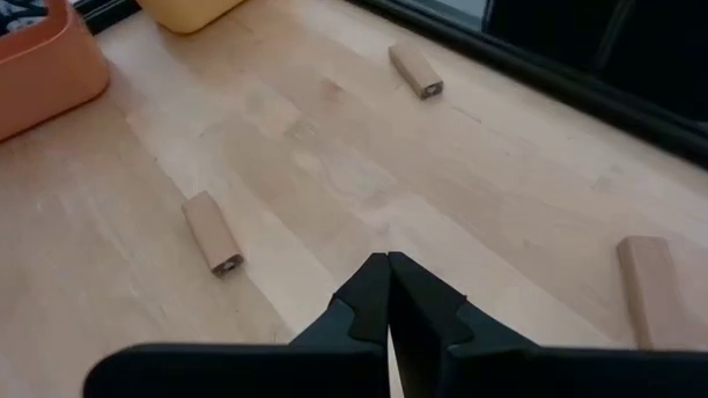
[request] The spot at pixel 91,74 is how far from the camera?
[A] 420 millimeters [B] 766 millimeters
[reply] A
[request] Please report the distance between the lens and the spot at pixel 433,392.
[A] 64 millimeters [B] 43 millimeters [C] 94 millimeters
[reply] A
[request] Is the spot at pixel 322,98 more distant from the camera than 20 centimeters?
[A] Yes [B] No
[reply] A
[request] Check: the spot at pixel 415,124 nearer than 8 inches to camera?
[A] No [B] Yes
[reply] A
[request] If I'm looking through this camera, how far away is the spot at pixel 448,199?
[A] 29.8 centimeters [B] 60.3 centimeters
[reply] A
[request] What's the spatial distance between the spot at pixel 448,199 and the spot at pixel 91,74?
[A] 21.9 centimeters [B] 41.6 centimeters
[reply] B
